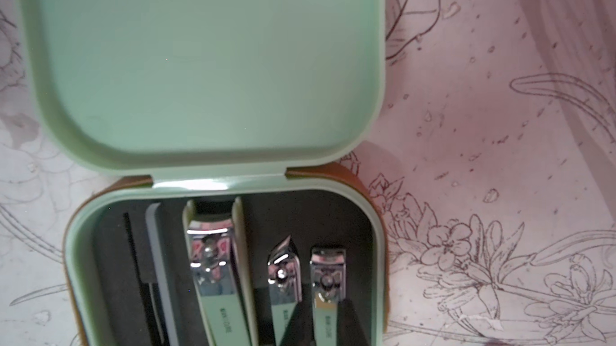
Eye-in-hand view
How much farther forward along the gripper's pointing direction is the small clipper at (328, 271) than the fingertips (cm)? About 1.8 cm
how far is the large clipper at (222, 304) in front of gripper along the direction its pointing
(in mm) About 10 mm
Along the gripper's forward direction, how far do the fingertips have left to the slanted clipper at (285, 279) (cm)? About 1.7 cm
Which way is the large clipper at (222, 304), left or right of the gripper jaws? Left
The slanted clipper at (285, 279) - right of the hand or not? No
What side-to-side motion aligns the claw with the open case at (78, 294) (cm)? Left: 8.5 cm
